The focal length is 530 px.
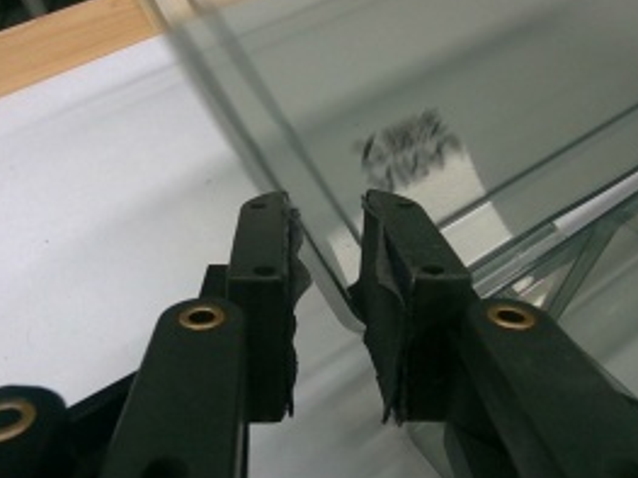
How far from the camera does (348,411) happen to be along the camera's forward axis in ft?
0.412

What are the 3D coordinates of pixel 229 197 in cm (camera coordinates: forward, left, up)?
(17.1, 3.0, 1.3)

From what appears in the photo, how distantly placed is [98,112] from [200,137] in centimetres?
4.6

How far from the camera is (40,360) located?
13.5 centimetres

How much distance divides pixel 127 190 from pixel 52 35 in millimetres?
161

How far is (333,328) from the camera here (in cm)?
13.7

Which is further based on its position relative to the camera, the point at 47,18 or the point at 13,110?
the point at 47,18

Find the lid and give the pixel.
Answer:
(505, 76)

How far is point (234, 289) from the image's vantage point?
80 millimetres

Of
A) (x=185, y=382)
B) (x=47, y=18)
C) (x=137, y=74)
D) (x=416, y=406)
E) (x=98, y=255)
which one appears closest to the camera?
(x=185, y=382)

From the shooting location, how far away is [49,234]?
163 mm

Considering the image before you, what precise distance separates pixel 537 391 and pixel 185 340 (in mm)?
44

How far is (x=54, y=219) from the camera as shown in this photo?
167 mm

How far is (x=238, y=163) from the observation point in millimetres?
181

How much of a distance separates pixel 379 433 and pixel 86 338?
3.21 inches

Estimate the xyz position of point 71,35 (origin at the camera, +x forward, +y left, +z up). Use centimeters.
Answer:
(27.8, 13.3, 11.0)

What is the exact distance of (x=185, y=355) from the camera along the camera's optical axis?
6.6 cm

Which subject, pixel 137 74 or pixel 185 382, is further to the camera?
pixel 137 74
